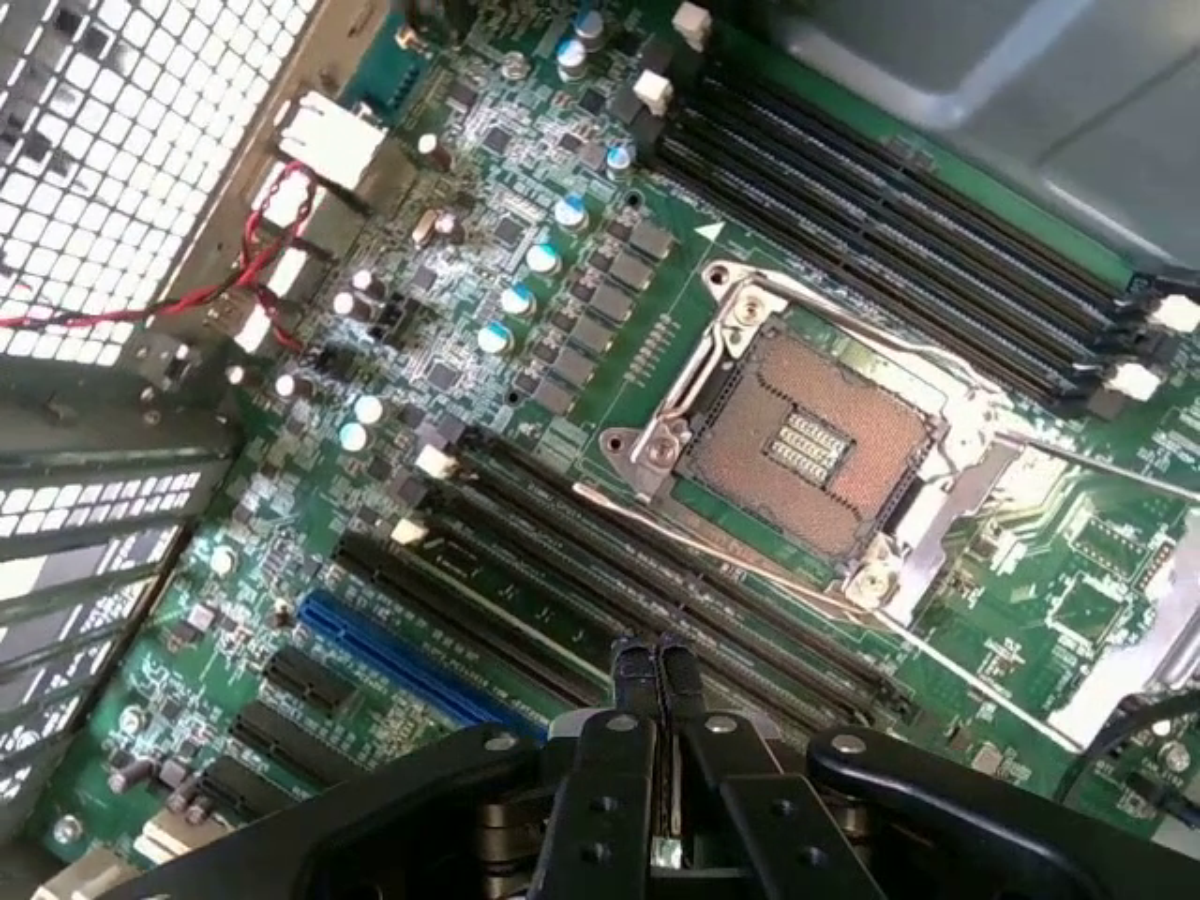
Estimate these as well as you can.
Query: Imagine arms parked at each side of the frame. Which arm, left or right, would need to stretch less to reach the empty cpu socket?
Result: Right
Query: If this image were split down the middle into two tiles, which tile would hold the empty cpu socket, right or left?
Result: Right
